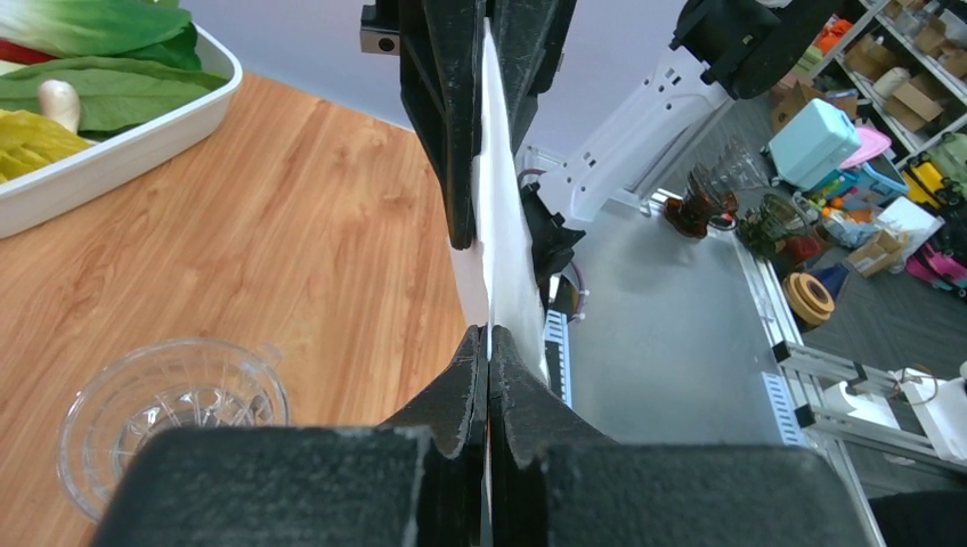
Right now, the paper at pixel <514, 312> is 0.6 inches from the gripper tips.
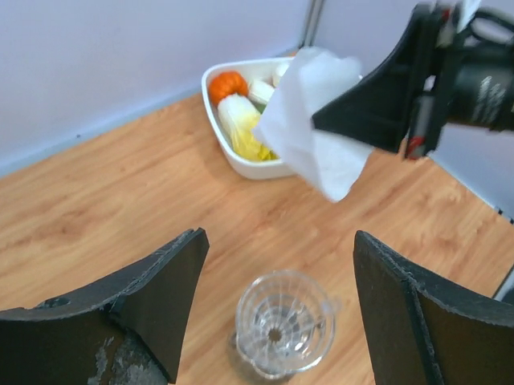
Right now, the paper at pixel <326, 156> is 6.3 inches from the gripper tips.
